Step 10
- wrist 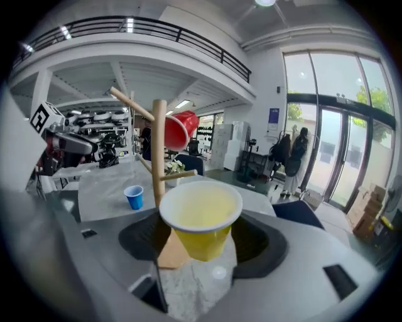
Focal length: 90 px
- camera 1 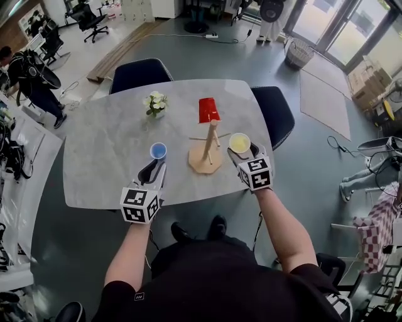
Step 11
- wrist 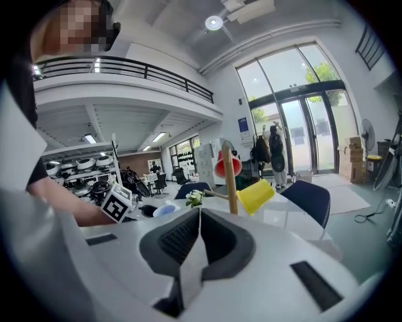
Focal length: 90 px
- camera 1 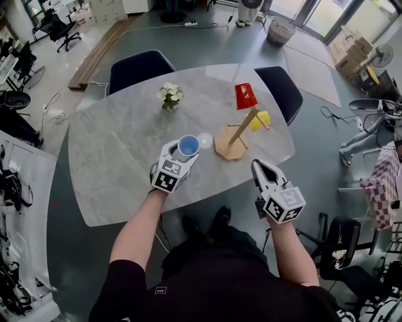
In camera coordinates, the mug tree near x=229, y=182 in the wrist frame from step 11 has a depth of 0.2 metres.
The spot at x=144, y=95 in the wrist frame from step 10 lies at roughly 2.9 metres from the camera.
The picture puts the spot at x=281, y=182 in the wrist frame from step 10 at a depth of 2.4 metres.
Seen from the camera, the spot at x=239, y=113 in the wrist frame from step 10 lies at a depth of 3.1 metres.
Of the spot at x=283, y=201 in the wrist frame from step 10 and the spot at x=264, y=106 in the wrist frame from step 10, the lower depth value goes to the spot at x=283, y=201 in the wrist frame from step 10.
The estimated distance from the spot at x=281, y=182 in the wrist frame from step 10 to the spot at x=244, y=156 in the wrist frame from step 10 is 1.4 metres.
